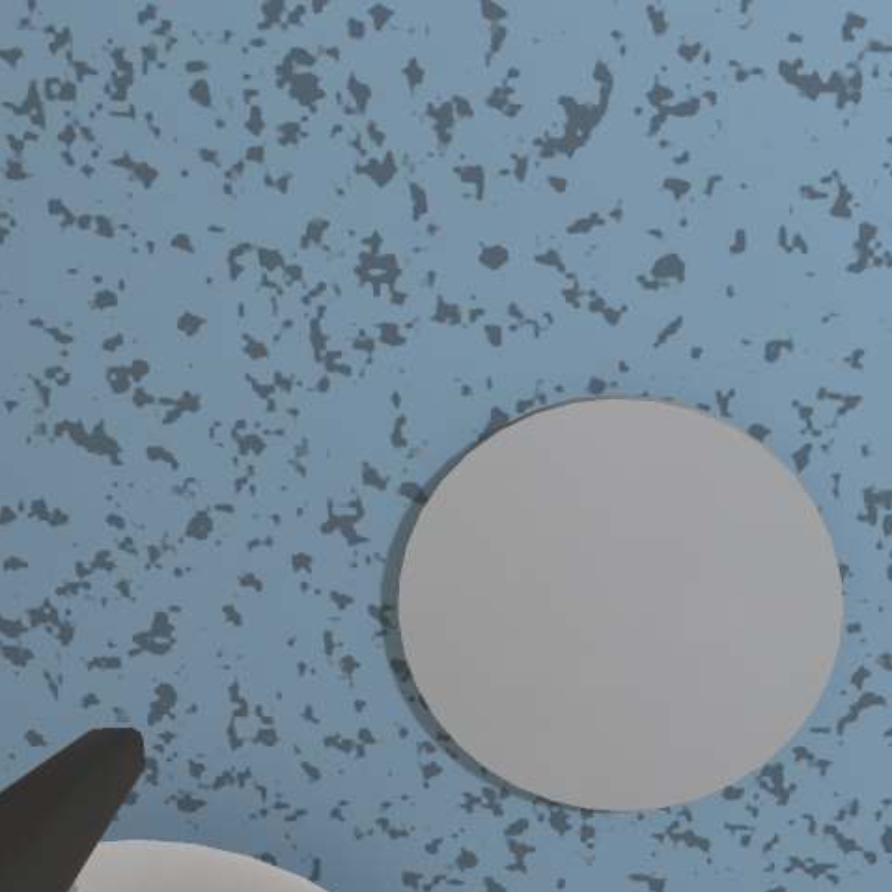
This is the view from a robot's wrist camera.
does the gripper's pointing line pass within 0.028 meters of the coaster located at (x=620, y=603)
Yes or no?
No.

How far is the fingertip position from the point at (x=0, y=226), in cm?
Approximately 20.4 centimeters.

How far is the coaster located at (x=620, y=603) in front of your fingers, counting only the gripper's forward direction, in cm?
14.6 centimeters more.

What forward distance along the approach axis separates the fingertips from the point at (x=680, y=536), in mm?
I'd say 146 millimeters.

